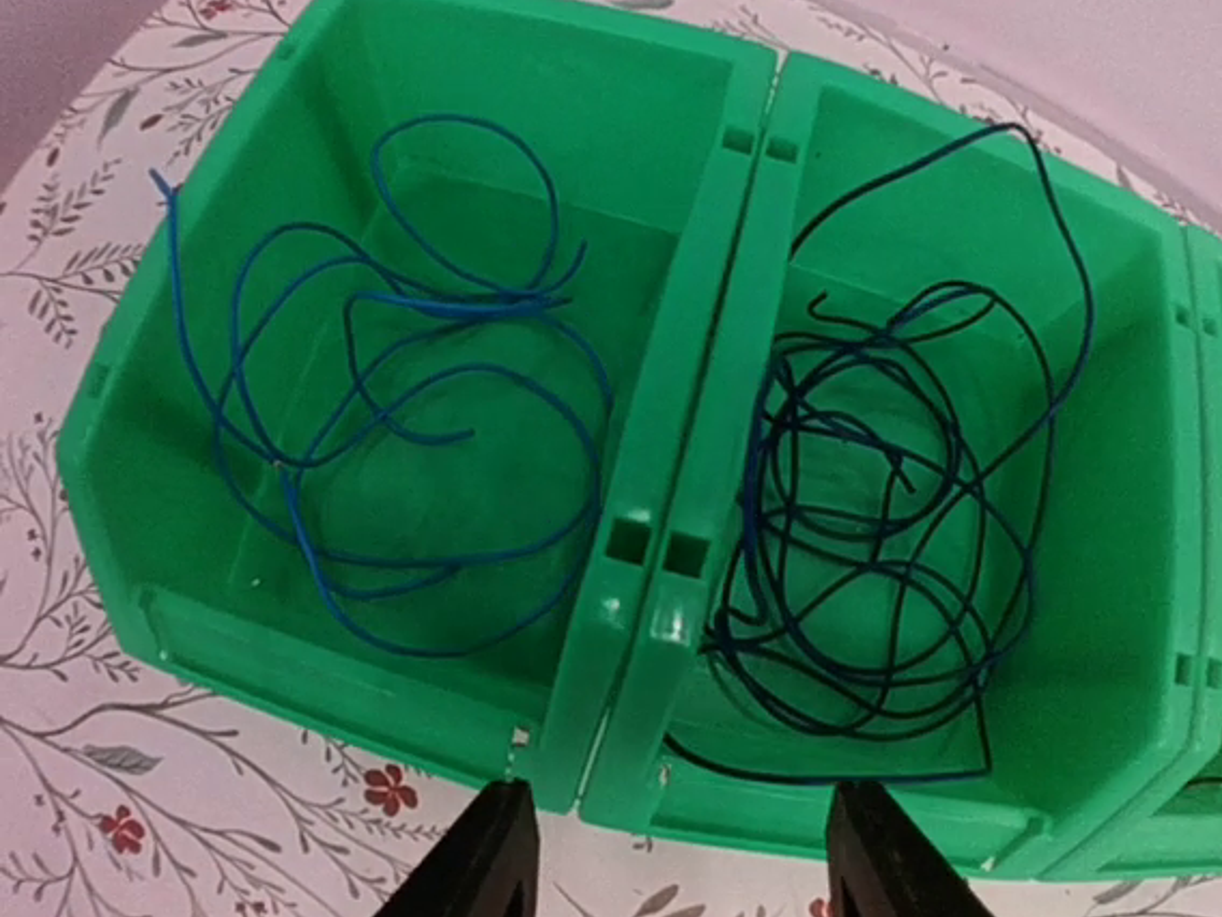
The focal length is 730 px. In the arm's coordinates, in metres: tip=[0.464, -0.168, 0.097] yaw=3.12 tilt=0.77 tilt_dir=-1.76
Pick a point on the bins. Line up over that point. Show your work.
Bins: at (668, 433)
Going straight down, the gripper lands at: (649, 776)
Gap right in the image ≈ 0.000 m
Gap up in the image ≈ 0.061 m
Image right, in the arm's axes = (cos(yaw), sin(yaw)) = (cos(3.12), sin(3.12)) = (-1.000, 0.022)
Image up, in the arm's axes = (-sin(yaw), cos(yaw)) = (-0.022, -1.000)
Move = gap right × image right + gap up × image up = 0.000 × (-1.000, 0.022) + 0.061 × (-0.022, -1.000) = (-0.001, -0.061) m
New position = tip + move = (0.464, -0.168) + (-0.001, -0.061) = (0.463, -0.229) m
Length of the move = √((-0.001)² + (-0.061)²) = 0.061 m
Lined up before the move (within 0.02 m)? 0.061 ≥ 0.02, so no
